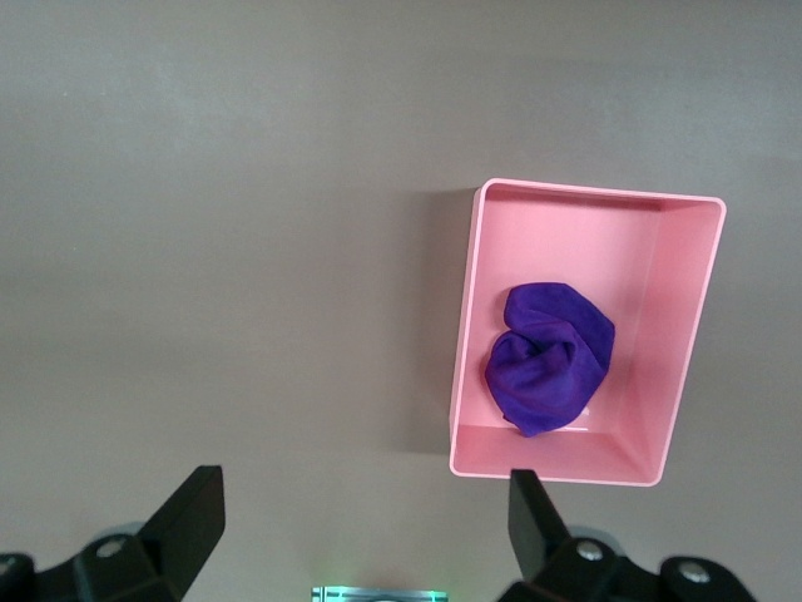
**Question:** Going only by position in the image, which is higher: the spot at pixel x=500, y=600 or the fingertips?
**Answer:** The fingertips

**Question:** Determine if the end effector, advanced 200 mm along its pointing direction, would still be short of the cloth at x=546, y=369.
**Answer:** Yep

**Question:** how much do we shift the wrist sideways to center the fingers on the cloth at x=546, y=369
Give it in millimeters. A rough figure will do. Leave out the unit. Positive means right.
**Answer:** +180

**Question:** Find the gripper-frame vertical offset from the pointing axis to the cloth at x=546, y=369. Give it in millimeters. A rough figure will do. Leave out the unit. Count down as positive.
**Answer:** +63

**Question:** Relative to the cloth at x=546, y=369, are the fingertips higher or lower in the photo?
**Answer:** Lower

